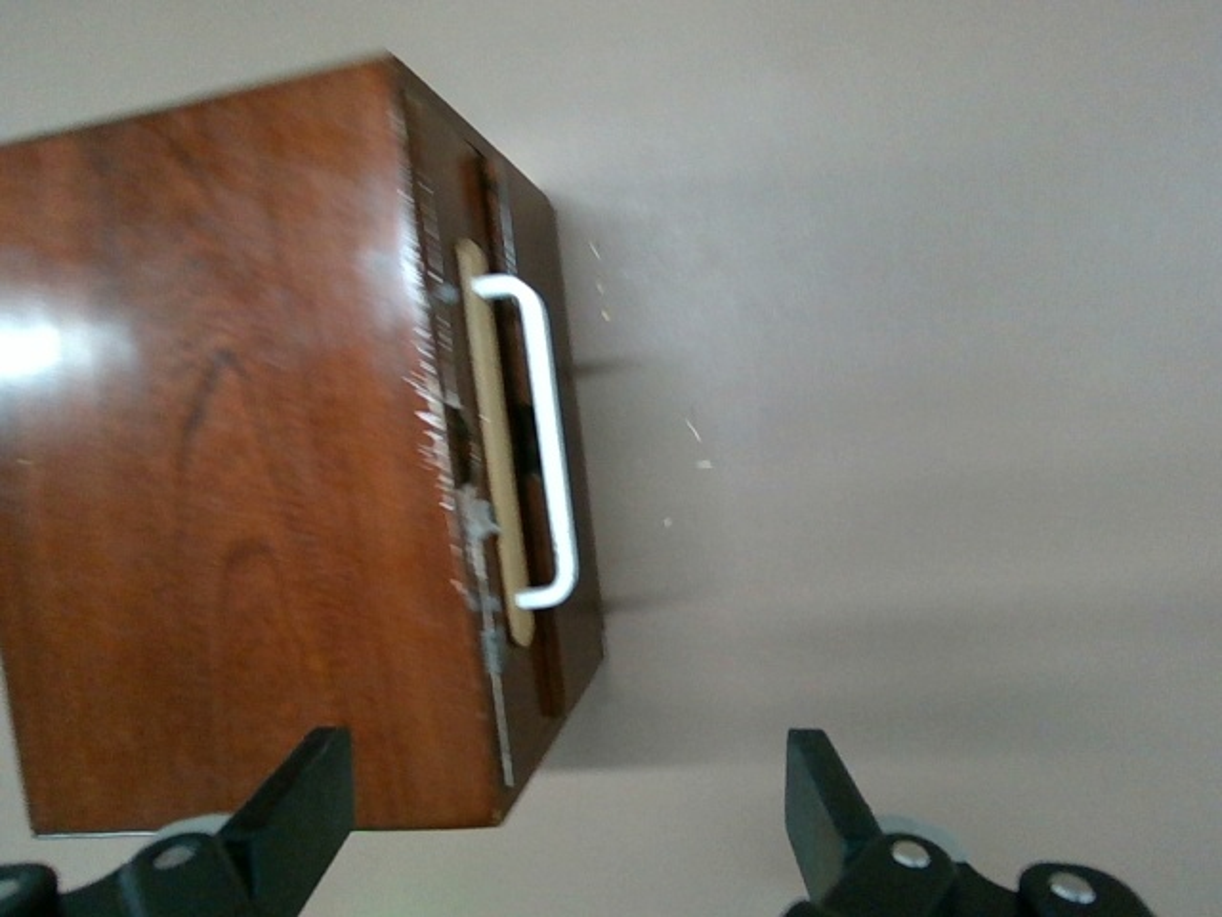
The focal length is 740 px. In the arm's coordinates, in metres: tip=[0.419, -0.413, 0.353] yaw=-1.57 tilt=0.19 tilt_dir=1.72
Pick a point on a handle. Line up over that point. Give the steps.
Handle: pixel (545, 440)
Where the gripper would land: (699, 496)
Offset right in the picture ≈ -0.063 m
Offset up in the picture ≈ 0.052 m
Picture right, in the arm's axes = (cos(yaw), sin(yaw)) = (cos(-1.57), sin(-1.57)) = (0.001, -1.000)
Picture up, in the arm's axes = (-sin(yaw), cos(yaw)) = (1.000, 0.001)
Move = offset right × picture right + offset up × picture up = -0.063 × (0.001, -1.000) + 0.052 × (1.000, 0.001) = (0.052, 0.063) m
Goal = tip + move = (0.419, -0.413) + (0.052, 0.063) = (0.471, -0.350) m
Length of the move = √(0.052² + 0.063²) = 0.082 m
Already lined up (within 0.02 m)? 0.082 ≥ 0.02, so no
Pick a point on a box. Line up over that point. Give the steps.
Box: pixel (209, 440)
Where the gripper would land: (699, 496)
Offset right in the picture ≈ -0.210 m
Offset up in the picture ≈ 0.056 m
Picture right, in the arm's axes = (cos(yaw), sin(yaw)) = (cos(-1.57), sin(-1.57)) = (0.001, -1.000)
Picture up, in the arm's axes = (-sin(yaw), cos(yaw)) = (1.000, 0.001)
Move = offset right × picture right + offset up × picture up = -0.210 × (0.001, -1.000) + 0.056 × (1.000, 0.001) = (0.056, 0.210) m
Goal = tip + move = (0.419, -0.413) + (0.056, 0.210) = (0.475, -0.203) m
Length of the move = √(0.056² + 0.210²) = 0.217 m
Already lined up (within 0.02 m)? 0.217 ≥ 0.02, so no
